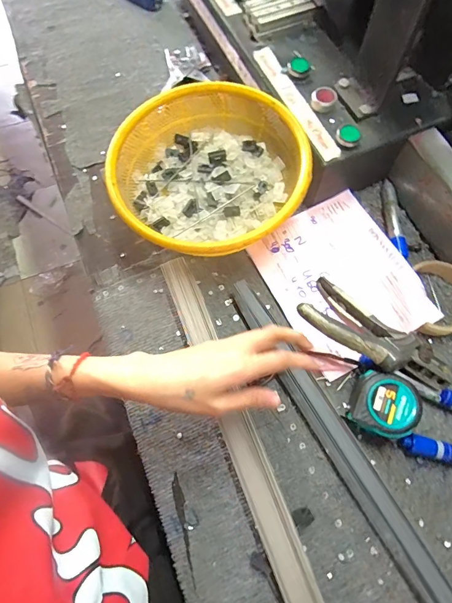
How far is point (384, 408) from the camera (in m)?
0.363
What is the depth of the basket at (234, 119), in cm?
46.0
